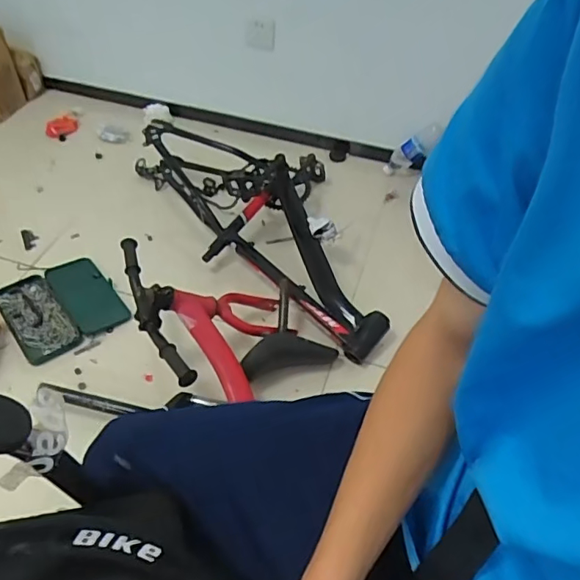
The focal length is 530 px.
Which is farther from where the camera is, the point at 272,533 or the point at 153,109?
the point at 153,109

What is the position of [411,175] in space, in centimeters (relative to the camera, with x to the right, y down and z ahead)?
(37.9, -35.8, 166.5)

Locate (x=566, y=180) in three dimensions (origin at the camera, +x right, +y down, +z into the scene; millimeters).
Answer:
(129, -51, 249)

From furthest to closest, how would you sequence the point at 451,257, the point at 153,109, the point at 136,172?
the point at 153,109 > the point at 136,172 > the point at 451,257

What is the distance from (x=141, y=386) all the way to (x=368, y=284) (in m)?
0.619

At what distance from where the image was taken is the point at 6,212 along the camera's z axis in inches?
56.73

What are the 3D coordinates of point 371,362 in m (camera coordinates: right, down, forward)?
(0.184, 0.164, 1.211)

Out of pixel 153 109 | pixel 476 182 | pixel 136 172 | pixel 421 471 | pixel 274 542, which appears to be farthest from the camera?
pixel 153 109

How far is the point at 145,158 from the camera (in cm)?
155.4

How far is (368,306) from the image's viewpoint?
133.6cm

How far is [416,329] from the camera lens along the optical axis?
436 mm

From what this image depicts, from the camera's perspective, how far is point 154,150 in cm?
151.8

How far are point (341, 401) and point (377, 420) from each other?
7.03 inches

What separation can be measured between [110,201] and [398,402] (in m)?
1.365

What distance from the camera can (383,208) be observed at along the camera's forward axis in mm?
1625

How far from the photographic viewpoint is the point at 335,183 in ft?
5.408

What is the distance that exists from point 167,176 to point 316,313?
0.677 meters

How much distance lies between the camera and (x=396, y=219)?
5.199 ft

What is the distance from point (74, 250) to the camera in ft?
4.680

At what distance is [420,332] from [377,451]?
100mm

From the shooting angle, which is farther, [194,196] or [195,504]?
[194,196]

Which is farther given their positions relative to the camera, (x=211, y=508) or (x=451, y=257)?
(x=211, y=508)

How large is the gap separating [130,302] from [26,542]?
35.08 inches
